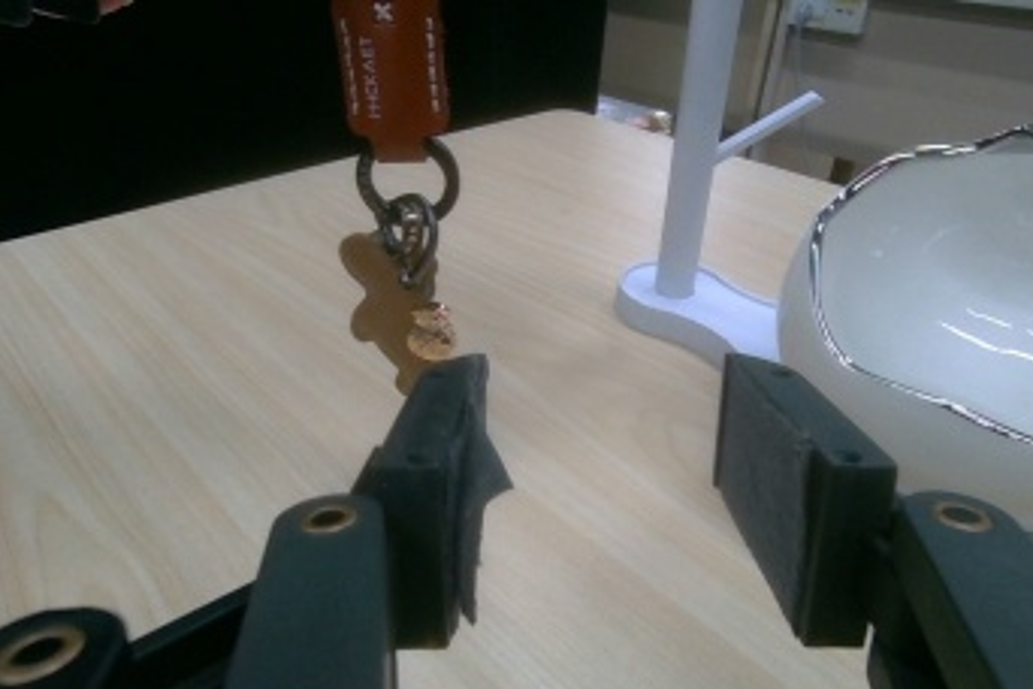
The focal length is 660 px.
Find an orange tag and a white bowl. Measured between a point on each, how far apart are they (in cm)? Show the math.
Orange tag: pixel (391, 37), depth ≈ 14.6 cm
White bowl: pixel (983, 303), depth ≈ 24.4 cm
Gap in the image plane ≈ 20.5 cm
Depth gap = 24.4 − 14.6 = 9.8 cm
Straight-line distance = √(gap in the image plane² + depth gap²) = √(20.5² + 9.8²) = 22.7 cm
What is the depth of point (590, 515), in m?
0.232
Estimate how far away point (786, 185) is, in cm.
50.7
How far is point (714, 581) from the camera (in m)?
0.211
